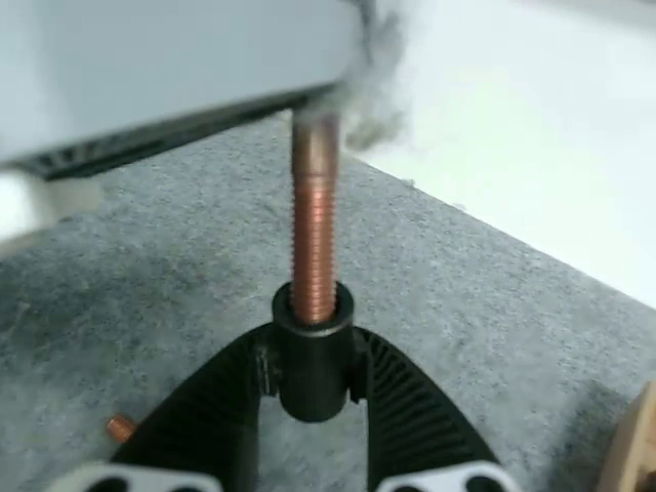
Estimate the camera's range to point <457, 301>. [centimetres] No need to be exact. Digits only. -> 37
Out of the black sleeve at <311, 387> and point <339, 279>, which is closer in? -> black sleeve at <311, 387>
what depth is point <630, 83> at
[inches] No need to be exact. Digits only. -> 15
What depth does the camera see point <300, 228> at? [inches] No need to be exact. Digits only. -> 4
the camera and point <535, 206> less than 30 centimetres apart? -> no
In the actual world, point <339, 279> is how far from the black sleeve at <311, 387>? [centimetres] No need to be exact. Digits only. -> 25
